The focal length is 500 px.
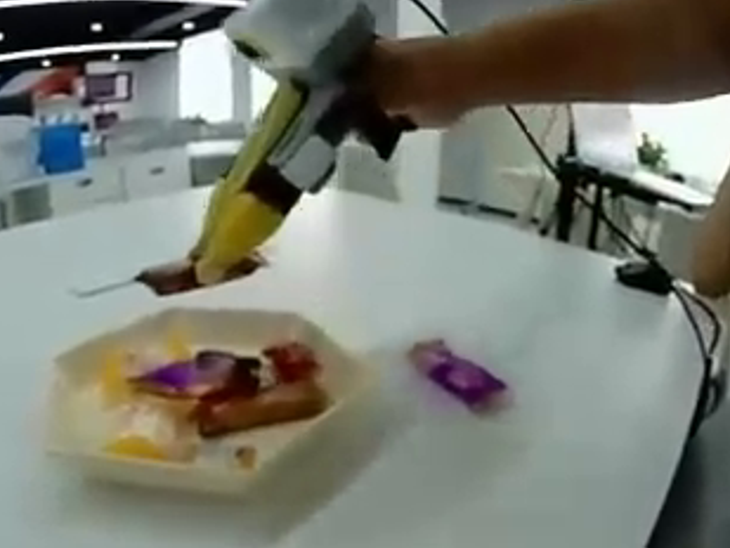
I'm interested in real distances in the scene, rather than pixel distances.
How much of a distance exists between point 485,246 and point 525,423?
19.65 inches

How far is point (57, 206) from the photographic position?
2079mm

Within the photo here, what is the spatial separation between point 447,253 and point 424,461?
48.3 cm

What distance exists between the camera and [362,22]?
28.5 cm

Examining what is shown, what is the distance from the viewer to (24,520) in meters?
0.196

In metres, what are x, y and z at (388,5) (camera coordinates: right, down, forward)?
(0.289, -2.354, 3.927)

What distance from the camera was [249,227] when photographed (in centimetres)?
29.2

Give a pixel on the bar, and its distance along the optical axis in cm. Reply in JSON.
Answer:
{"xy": [176, 275], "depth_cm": 30.3}

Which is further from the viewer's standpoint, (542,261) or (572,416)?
(542,261)

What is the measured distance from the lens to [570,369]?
0.409 metres

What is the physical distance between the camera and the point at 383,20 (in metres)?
3.994

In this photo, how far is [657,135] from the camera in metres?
3.545

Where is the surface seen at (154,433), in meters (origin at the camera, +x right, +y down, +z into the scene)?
(-0.116, 0.087, 0.249)

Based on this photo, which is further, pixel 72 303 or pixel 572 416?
pixel 72 303

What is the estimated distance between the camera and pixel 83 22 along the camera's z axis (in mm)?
5239

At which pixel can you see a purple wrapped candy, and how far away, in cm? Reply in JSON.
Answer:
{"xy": [459, 374], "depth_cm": 36.2}

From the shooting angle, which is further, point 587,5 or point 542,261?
point 542,261

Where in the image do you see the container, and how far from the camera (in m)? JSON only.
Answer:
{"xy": [192, 468], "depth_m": 0.224}

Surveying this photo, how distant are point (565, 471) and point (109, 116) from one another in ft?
18.044

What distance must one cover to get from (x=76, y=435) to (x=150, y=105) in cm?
668.9
